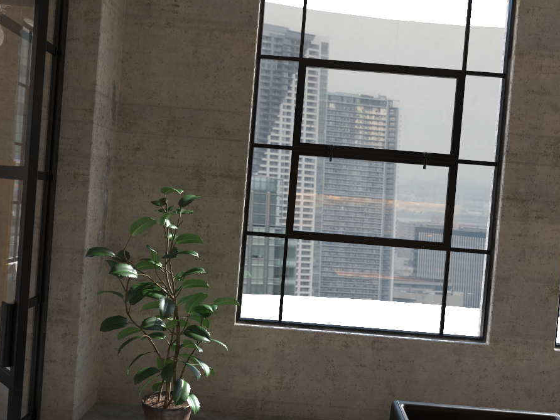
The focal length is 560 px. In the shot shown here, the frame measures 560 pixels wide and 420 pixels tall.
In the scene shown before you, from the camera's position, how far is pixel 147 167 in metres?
3.89

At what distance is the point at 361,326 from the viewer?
3967 mm

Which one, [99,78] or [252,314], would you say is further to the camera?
[252,314]

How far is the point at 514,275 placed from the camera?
387cm

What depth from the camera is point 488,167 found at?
3.93 m

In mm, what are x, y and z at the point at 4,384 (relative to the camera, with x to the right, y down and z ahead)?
(-1014, 641, 2052)

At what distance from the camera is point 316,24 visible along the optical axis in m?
3.92

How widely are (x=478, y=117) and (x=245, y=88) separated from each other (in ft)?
5.42

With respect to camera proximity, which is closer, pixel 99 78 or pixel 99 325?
pixel 99 78

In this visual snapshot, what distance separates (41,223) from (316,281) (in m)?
1.85

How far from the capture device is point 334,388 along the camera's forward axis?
391cm

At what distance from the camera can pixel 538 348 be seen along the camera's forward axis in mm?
3881

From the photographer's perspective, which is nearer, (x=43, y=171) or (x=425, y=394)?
(x=43, y=171)

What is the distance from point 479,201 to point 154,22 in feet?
8.51

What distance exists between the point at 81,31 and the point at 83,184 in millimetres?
945

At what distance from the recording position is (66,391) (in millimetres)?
3486

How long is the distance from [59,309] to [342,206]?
198cm

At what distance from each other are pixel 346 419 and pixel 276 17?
9.43 feet

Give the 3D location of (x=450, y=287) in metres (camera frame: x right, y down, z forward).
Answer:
(1.21, 0.55, 3.95)

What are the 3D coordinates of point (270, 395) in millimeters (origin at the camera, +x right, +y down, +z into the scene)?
(-68, 1302, 3914)

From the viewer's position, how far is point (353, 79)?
3.93m
